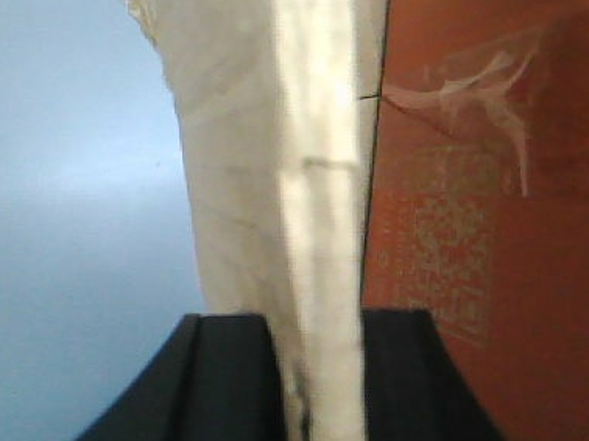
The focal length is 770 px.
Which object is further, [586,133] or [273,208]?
[586,133]

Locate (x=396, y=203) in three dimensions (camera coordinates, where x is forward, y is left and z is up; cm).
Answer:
(25.7, -3.4, 0.6)

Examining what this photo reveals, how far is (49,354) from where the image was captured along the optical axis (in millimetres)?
1032

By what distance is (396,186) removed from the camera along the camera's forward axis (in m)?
0.257

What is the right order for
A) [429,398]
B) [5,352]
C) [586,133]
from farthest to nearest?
[5,352] → [586,133] → [429,398]

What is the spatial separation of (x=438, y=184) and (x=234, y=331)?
140 millimetres

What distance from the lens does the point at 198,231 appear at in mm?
190

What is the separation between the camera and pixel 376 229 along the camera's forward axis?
0.271 meters

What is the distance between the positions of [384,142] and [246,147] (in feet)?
0.537

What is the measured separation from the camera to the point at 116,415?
0.087 m

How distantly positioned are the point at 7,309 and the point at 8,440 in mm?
169

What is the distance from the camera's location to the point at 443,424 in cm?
8.6

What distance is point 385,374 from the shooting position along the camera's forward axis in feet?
0.303

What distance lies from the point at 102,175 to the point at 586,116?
3.067 ft

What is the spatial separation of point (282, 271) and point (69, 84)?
1020 mm

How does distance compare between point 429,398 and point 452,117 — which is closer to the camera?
point 429,398

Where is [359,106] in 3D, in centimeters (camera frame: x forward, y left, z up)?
(27.7, -2.4, 4.1)

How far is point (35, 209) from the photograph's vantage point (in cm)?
103.5

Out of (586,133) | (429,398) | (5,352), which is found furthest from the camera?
(5,352)

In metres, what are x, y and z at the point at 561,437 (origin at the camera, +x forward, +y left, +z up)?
(0.192, -0.064, -0.051)

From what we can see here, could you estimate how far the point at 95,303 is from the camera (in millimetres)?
1039

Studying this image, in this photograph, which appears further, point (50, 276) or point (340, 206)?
point (50, 276)
